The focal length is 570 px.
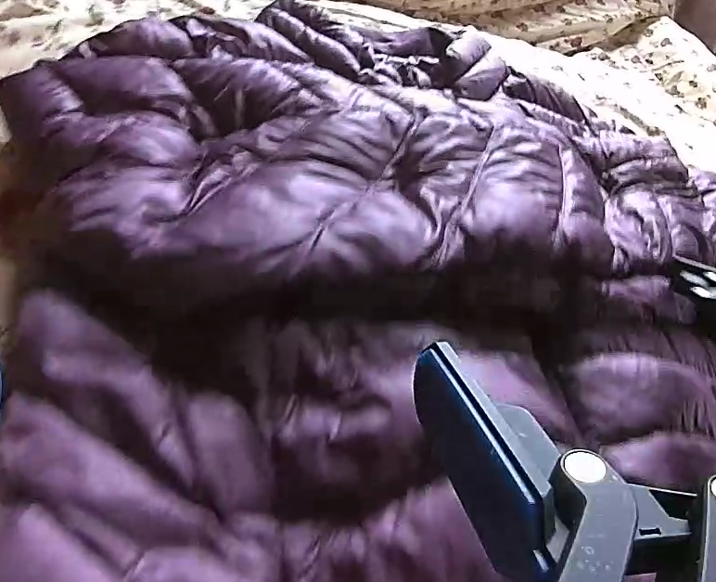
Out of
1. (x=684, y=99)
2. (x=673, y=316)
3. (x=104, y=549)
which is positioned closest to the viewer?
(x=104, y=549)

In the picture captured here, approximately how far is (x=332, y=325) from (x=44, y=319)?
0.099 m

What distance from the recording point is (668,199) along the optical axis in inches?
13.51

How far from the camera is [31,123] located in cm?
21.9

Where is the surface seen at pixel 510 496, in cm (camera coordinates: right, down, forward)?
(2.5, 3.2, 8.3)

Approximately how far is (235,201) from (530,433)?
14.7 cm

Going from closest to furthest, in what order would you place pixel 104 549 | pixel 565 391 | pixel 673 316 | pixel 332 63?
pixel 104 549 < pixel 565 391 < pixel 673 316 < pixel 332 63

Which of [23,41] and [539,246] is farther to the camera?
[23,41]

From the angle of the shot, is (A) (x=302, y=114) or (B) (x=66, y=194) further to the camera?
(A) (x=302, y=114)

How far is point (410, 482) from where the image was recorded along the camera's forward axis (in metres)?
0.170

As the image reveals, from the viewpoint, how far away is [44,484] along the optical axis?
0.138 m

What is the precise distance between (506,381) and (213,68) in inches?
8.12

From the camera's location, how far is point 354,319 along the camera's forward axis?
20.6 cm

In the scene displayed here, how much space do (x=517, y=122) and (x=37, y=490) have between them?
0.973ft

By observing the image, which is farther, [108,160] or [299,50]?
[299,50]

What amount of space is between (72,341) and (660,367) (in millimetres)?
262

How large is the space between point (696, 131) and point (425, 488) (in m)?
0.621

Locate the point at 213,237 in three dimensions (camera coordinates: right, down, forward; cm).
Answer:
(-5.0, -1.8, 19.2)

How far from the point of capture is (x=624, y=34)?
3.275 ft

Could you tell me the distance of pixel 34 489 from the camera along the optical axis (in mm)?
136

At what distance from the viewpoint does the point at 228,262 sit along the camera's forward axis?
18.8 centimetres

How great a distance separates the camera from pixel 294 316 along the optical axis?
0.197 m

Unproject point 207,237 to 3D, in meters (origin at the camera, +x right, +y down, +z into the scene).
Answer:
(-0.052, -0.018, 0.191)
